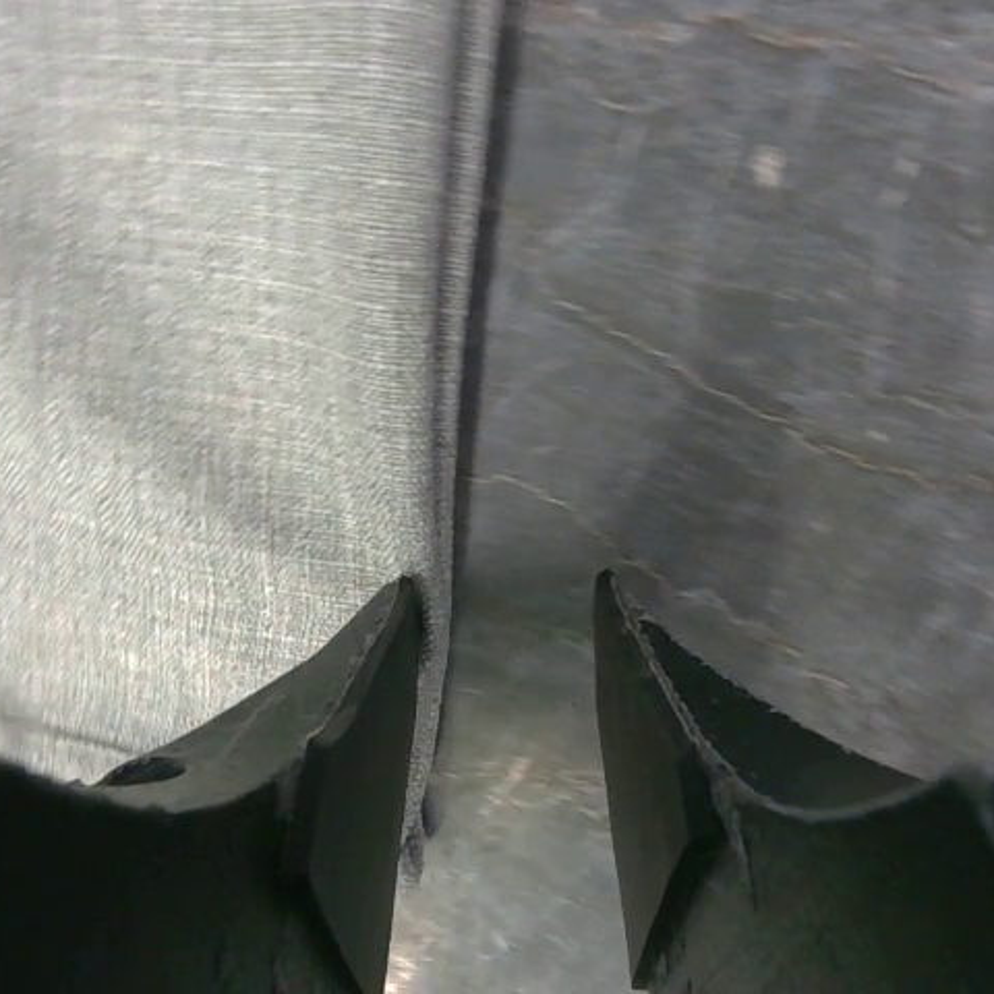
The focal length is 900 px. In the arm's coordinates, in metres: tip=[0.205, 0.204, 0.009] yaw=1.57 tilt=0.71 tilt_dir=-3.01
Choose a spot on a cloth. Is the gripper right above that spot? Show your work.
Cloth: pixel (61, 232)
Going straight down, the gripper lands at: (512, 591)
Offset right in the image ~ -0.075 m
Offset up in the image ~ 0.061 m
Image right, in the arm's axes = (cos(yaw), sin(yaw)) = (cos(1.57), sin(1.57)) = (0.001, 1.000)
Image up, in the arm's axes = (-sin(yaw), cos(yaw)) = (-1.000, 0.001)
Move = offset right * image right + offset up * image up = -0.075 * (0.001, 1.000) + 0.061 * (-1.000, 0.001) = (-0.061, -0.075) m
Target = tip + move = (0.205, 0.204) + (-0.061, -0.075) = (0.144, 0.129) m
Length of the move = sqrt((-0.061)**2 + (-0.075)**2) = 0.097 m
Lined up (within 0.02 m)? 0.097 >= 0.02, so no
